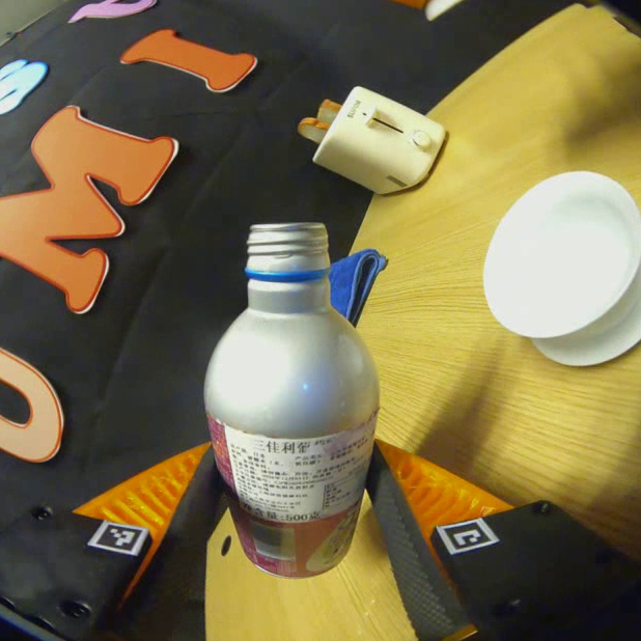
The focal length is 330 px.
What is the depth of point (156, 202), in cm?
50.7
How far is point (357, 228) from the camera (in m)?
0.61
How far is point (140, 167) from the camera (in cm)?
48.8
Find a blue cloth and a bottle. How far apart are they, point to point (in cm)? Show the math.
Blue cloth: pixel (355, 271), depth ≈ 44.0 cm
Bottle: pixel (290, 374), depth ≈ 9.1 cm
Offset in the image plane ≈ 12.2 cm
Depth offset = 44.0 - 9.1 = 34.9 cm
Distance = sqrt(offset in the image plane^2 + depth offset^2) = sqrt(12.2^2 + 34.9^2) = 37.0 cm
